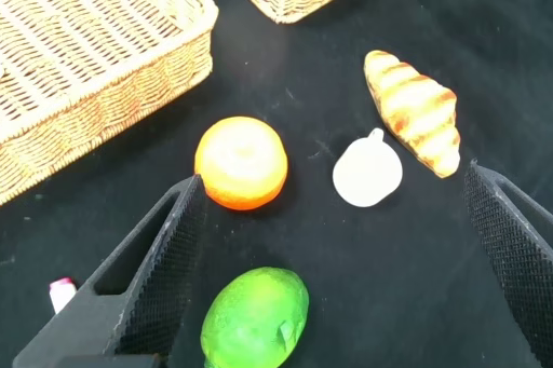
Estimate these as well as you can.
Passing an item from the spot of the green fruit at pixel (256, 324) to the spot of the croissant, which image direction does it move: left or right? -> right
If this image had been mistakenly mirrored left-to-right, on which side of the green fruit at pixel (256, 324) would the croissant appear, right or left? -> left
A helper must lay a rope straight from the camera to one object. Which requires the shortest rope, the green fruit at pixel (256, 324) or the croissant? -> the green fruit
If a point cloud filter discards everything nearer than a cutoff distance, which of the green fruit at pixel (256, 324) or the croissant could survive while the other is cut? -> the croissant
